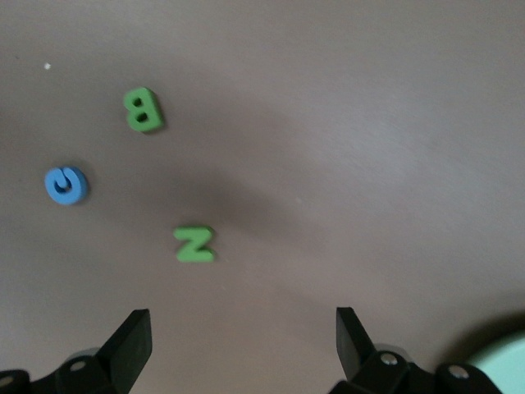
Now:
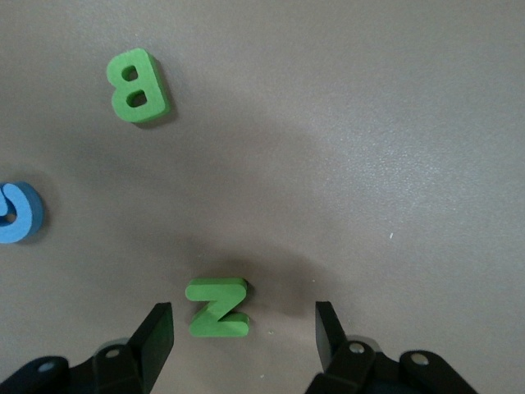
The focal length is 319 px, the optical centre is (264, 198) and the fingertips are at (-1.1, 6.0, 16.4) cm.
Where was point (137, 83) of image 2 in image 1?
[142, 108]
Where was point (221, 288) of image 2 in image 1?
[196, 232]
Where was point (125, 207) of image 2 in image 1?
[136, 182]
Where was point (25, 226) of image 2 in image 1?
[77, 194]
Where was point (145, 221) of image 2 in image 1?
[149, 191]
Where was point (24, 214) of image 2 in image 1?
[76, 187]
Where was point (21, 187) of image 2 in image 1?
[74, 170]
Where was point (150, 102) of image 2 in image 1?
[150, 119]
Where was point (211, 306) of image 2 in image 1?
[190, 243]
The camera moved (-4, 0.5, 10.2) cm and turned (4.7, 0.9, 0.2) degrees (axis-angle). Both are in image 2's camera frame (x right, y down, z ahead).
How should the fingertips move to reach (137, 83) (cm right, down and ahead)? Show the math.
Match in image 1: (142, 108)
Lens distortion: small
With the camera's turn undone = (142, 108) rotated by (-4.7, -0.9, -0.2) degrees = (138, 136)
Shift in y = 136 − 83 = 53 px
Pixels from centre = 136 − 198 = -62 px
Depth = (focal length × move down − pixels from centre × move ahead) / shift = (319 × 0.5 − (-62) × 10.2) / 53 = (159.5 − (-632.4)) / 53 = 791.9 / 53 = 14.9 cm
Right of the camera = (x − centre x) × depth / focal length = (137 − 264) × 14.9 / 319 = -5.9 cm
Down from the camera = (y − centre y) × depth / focal length = (83 − 198) × 14.9 / 319 = -5.4 cm
Offset = (right, down, depth) − fingertips = (-5.9, -5.4, 14.9) − (-1.1, 6.0, 16.4) = (-4.8, -11.4, -1.5) cm
Would closing now pinch that exact spot? no
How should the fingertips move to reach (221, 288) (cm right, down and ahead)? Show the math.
Match in image 1: (196, 232)
Lens distortion: small
With the camera's turn undone = (196, 232) rotated by (-4.7, -0.9, -0.2) degrees = (190, 259)
Shift in x = 190 − 221 = -31 px
Pixels from centre = 190 − 264 = -74 px
Depth = (focal length × move right − pixels from centre × move ahead) / shift = (319 × (-4) − (-74) × 10.2) / (-31) = (-1276 − (-754.8)) / (-31) = -521.2 / (-31) = 16.8 cm
Right of the camera = (x − centre x) × depth / focal length = (221 − 264) × 16.8 / 319 = -2.3 cm
Down from the camera = (y − centre y) × depth / focal length = (288 − 198) × 16.8 / 319 = 4.7 cm
Offset = (right, down, depth) − fingertips = (-2.3, 4.7, 16.8) − (-1.1, 6.0, 16.4) = (-1.2, -1.3, 0.4) cm
Would closing now pinch that exact spot? maybe
